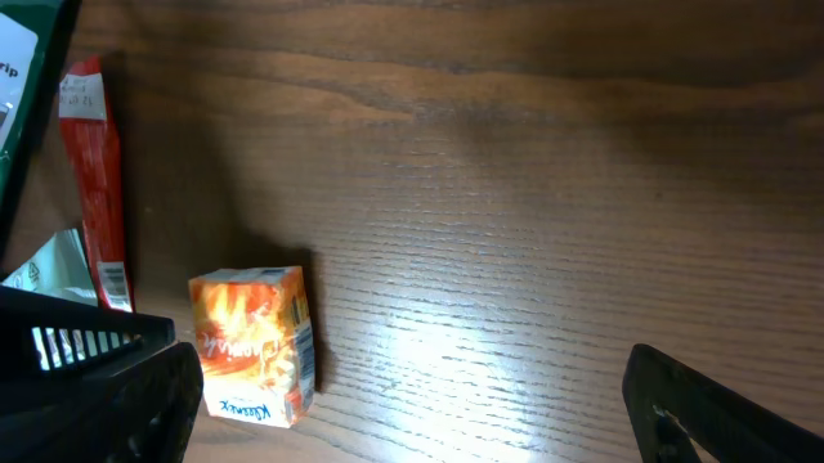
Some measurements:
Do you agree or disagree: the gripper isn't to the right of the red packet near 86,122 in the wrist camera image. Answer: Disagree
Of left or right, which half of the picture lacks the red packet near 86,122? Answer: Right
Which way should I slide the picture under the crop box to centre the orange box near 252,326, left or right? Answer: Right
